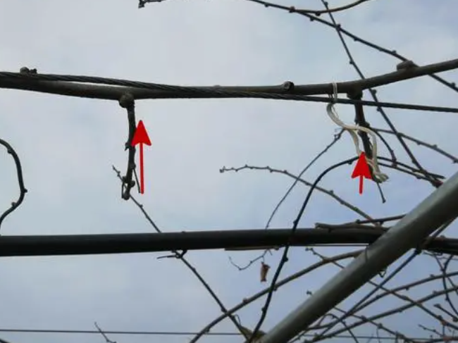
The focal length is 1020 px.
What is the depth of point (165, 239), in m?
1.385
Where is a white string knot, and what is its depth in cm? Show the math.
Position in the image: (356, 137)
Edge pixels: (332, 82), (386, 179)
Span in pixels = √((386 - 332)² + (179 - 82)²) = 111 px
True span ≈ 16.0 cm
Distance from the camera = focal length · true span / span in pixels = 1020 · 16.0 / 111 = 147.0 cm
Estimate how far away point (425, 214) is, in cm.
138.7
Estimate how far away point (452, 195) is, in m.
1.377
